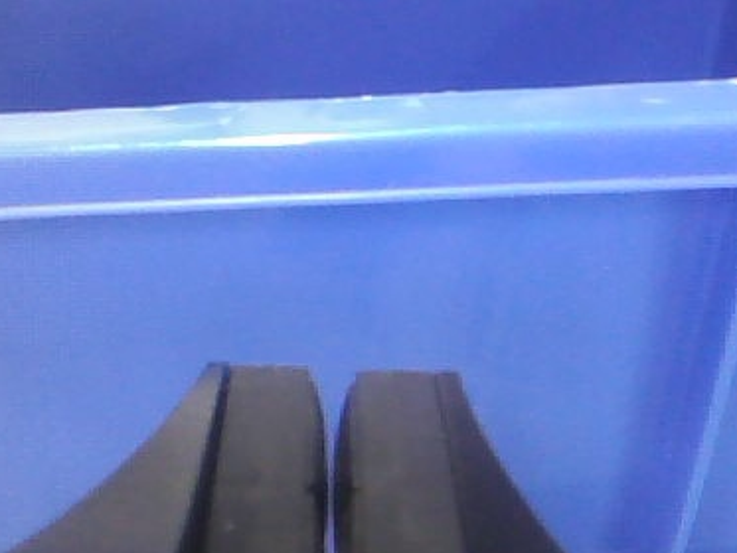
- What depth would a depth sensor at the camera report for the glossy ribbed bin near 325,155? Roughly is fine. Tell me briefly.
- About 18 cm.
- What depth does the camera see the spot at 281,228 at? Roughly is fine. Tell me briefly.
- Roughly 20 cm from the viewpoint.
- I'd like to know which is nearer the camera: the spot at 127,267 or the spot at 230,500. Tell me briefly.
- Closer: the spot at 230,500
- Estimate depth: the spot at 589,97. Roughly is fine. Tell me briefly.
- The camera is 19 cm from the spot at 589,97.
